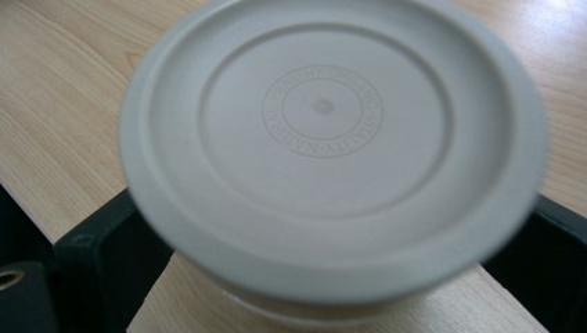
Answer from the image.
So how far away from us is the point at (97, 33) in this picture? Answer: 21.4cm.
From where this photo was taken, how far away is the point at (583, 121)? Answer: It's roughly 15.6cm from the lens.
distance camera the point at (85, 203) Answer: Roughly 14.6cm.
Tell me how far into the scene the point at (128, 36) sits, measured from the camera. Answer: About 21.0cm from the camera.
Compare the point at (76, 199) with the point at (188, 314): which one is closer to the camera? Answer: The point at (188, 314) sits closer.
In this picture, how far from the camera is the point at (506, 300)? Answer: Looks like 11.7cm.
